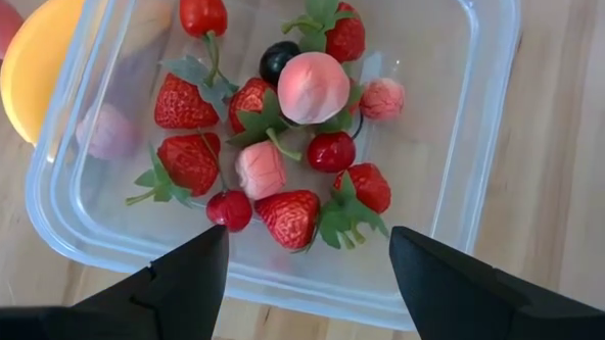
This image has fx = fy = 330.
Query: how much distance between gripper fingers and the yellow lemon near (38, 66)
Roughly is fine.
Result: Approximately 14 cm.
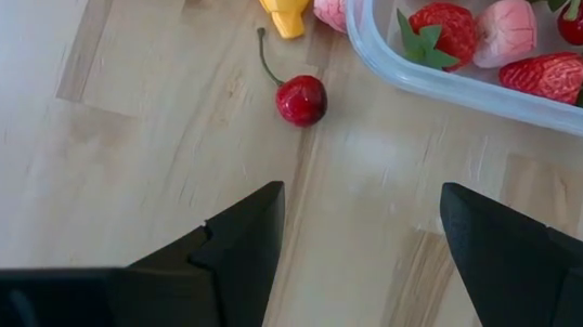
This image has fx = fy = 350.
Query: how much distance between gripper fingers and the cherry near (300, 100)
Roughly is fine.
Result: Approximately 6 cm.
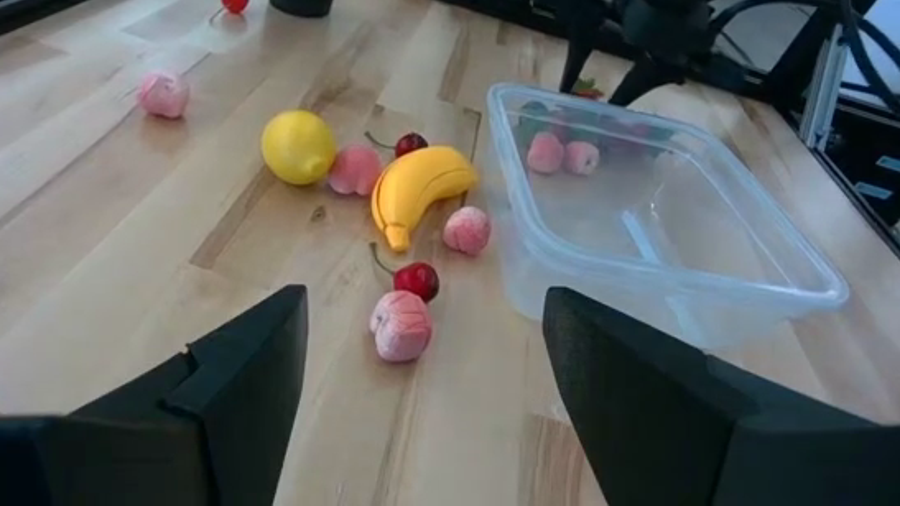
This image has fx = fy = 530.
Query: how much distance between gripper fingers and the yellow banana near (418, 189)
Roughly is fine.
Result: Approximately 28 cm.
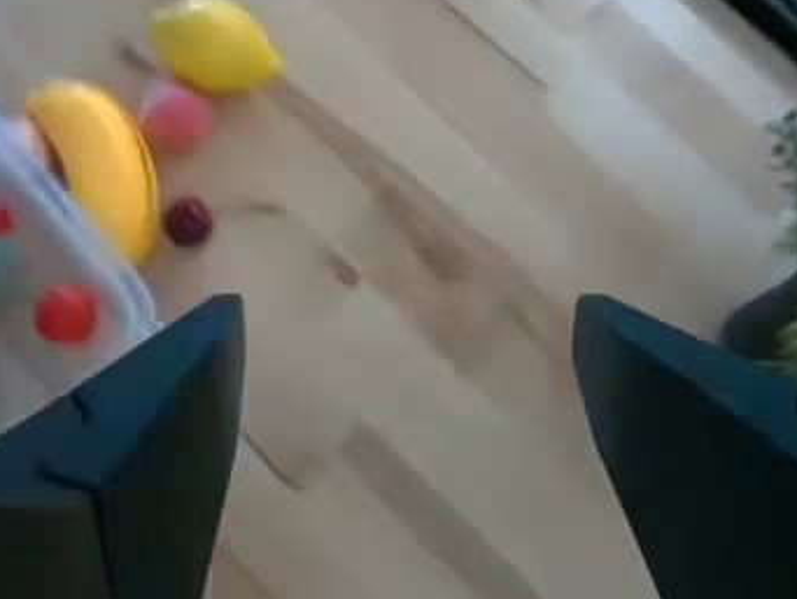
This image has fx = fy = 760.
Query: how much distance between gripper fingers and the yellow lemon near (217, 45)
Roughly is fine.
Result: Approximately 26 cm.
